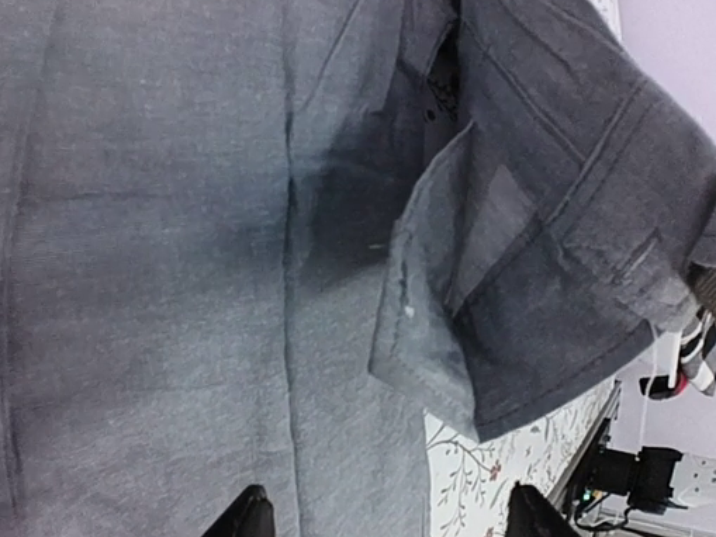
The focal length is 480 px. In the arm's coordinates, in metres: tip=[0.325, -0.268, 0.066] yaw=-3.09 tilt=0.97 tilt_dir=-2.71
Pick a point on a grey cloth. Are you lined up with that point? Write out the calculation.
Grey cloth: at (552, 235)
Spot straight below the gripper: (220, 424)
Gap right in the image ≈ 0.062 m
Gap up in the image ≈ 0.055 m
Image right, in the arm's axes = (cos(yaw), sin(yaw)) = (cos(-3.09), sin(-3.09)) = (-0.999, -0.052)
Image up, in the arm's axes = (-sin(yaw), cos(yaw)) = (0.052, -0.999)
Move = gap right * image right + gap up * image up = 0.062 * (-0.999, -0.052) + 0.055 * (0.052, -0.999) = (-0.059, -0.058) m
Goal = tip + move = (0.325, -0.268) + (-0.059, -0.058) = (0.266, -0.326) m
Length of the move = sqrt((-0.059)^2 + (-0.058)^2) = 0.083 m
Lined up (within 0.02 m)? 0.083 >= 0.02, so no
